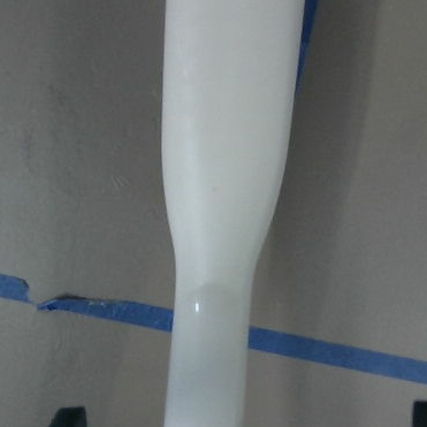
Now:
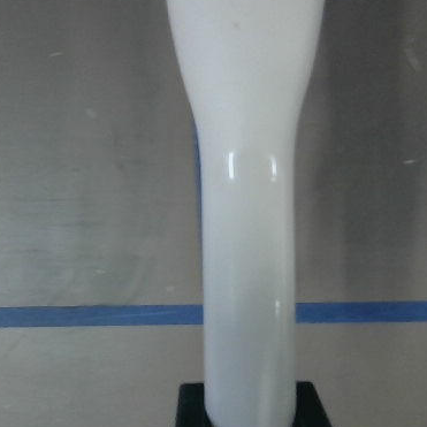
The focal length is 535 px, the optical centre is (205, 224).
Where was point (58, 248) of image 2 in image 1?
out of view
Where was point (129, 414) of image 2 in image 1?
out of view
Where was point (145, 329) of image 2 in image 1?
out of view
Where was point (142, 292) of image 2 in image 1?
out of view
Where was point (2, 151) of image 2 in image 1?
out of view
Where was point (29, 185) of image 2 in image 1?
out of view
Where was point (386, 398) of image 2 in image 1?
out of view
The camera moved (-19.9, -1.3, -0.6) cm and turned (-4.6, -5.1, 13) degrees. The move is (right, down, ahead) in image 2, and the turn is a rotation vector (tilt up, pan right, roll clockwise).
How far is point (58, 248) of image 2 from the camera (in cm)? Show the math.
In image 1: out of view, so can't triangulate
Depth by eye ≈ 23.4 cm
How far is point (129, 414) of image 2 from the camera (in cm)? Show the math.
In image 1: out of view, so can't triangulate
Depth by eye ≈ 25.6 cm
